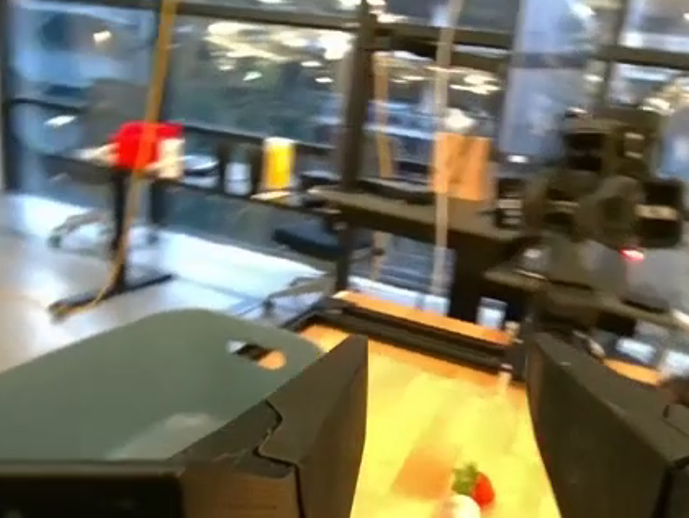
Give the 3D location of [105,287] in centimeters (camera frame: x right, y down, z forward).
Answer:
(-140.5, 17.3, 329.2)

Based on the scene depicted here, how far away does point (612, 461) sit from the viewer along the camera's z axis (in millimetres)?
64

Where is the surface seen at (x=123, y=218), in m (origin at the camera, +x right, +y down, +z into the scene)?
(-1.229, -0.223, 3.120)

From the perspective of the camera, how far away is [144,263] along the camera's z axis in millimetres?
3606

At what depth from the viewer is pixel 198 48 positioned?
376.8 centimetres

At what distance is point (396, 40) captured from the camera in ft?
3.89

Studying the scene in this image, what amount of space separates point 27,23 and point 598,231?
494.1cm

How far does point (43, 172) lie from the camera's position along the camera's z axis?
4.53 m

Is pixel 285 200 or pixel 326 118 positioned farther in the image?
pixel 326 118

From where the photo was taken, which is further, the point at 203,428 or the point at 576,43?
the point at 576,43

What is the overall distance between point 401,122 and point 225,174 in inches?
48.71

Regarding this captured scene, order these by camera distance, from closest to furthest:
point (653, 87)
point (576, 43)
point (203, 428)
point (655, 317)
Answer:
point (203, 428)
point (655, 317)
point (576, 43)
point (653, 87)

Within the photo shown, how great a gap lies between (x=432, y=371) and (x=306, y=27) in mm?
3167

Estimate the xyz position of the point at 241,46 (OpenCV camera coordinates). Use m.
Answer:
(-0.674, -1.409, 3.644)

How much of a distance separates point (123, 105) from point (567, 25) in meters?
3.72

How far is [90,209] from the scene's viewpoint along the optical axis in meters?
4.40

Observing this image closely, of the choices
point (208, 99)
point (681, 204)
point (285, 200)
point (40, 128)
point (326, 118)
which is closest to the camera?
point (681, 204)

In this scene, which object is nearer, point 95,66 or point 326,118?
point 326,118

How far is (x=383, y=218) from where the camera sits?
1.15 meters

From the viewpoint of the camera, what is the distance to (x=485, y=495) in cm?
47.6

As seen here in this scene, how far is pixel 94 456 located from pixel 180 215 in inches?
144.61

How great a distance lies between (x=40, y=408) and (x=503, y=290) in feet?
2.70

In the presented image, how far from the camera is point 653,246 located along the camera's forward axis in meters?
0.46
